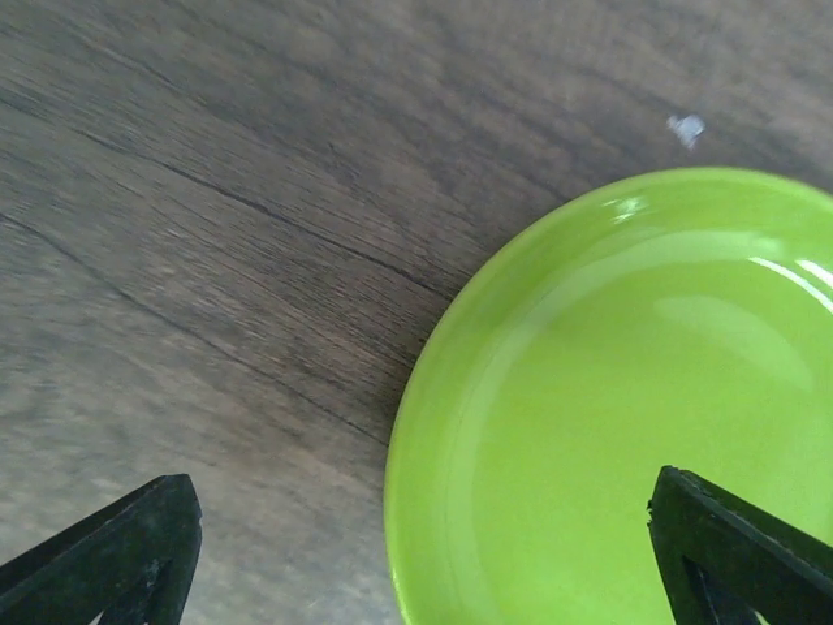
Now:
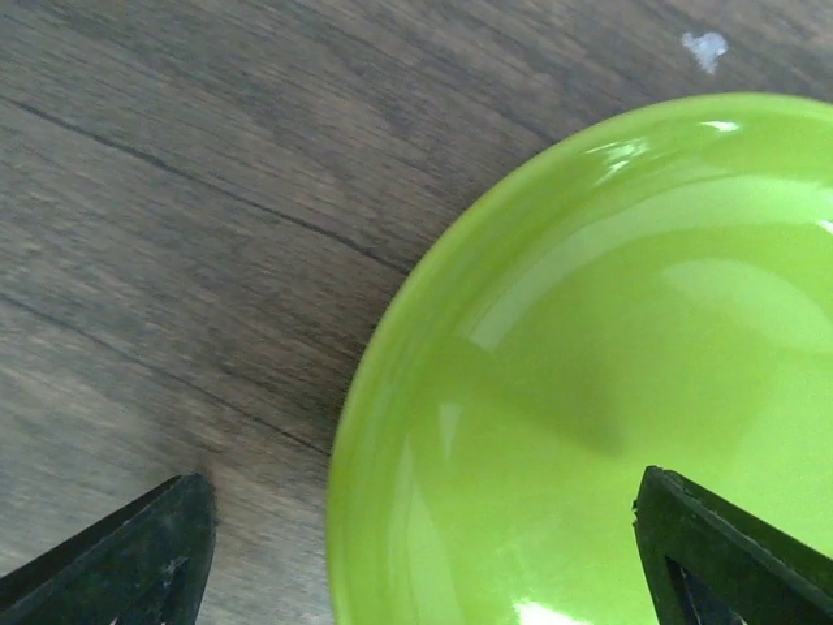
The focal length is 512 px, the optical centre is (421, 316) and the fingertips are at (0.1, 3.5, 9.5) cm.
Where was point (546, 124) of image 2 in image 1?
[559, 186]
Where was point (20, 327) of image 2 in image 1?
[154, 331]
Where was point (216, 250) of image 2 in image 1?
[302, 277]
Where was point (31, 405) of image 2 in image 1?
[156, 391]
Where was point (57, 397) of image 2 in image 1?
[177, 386]
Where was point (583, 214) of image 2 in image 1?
[590, 255]
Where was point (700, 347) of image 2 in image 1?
[689, 364]
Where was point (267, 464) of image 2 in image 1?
[333, 447]
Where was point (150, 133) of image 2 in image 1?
[259, 188]
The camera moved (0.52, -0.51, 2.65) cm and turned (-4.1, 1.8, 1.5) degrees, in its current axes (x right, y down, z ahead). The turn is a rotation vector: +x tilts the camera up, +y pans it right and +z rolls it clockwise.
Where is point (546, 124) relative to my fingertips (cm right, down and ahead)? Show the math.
In image 1: (559, 186)
Lens distortion: small
Corrected for the turn = (559, 186) rotated by (4.1, -1.8, -1.5) degrees = (541, 144)
Parallax in y = 144 − 124 = 20 px
Pixels from centre = 144 − 316 = -172 px
Depth = (focal length × move down − pixels from centre × move ahead) ÷ parallax = (512 × (-0.51) − (-172) × 2.65) ÷ 20 = (-261.12 − (-455.8)) ÷ 20 = 194.68 ÷ 20 = 9.7 cm
Right of the camera = (x − centre x) × depth ÷ focal length = (546 − 421) × 9.7 ÷ 512 = 2.4 cm
Down from the camera = (y − centre y) × depth ÷ focal length = (124 − 316) × 9.7 ÷ 512 = -3.6 cm
From the fingertips = (right, down, depth) − fingertips = (2.4, -3.6, 9.7) − (0.1, 3.5, 9.5) = (2.3, -7.1, 0.2) cm
Between the fingers? no
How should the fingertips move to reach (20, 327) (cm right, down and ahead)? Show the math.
In image 1: (154, 331)
Lens distortion: small
Corrected for the turn = (154, 331) rotated by (4.1, -1.8, -1.5) degrees = (133, 302)
Parallax in x = 133 − 20 = 113 px
Pixels from centre = 133 − 421 = -288 px
Depth = (focal length × move right − pixels from centre × move ahead) ÷ parallax = (512 × 0.52 − (-288) × 2.65) ÷ 113 = (266.24 − (-763.2)) ÷ 113 = 1029.44 ÷ 113 = 9.1 cm
Right of the camera ≈ -7.3 cm
Down from the camera ≈ 0.2 cm
From the fingertips = (right, down, depth) − fingertips = (-7.3, 0.2, 9.1) − (0.1, 3.5, 9.5) = (-7.4, -3.3, -0.4) cm
Between the fingers? no
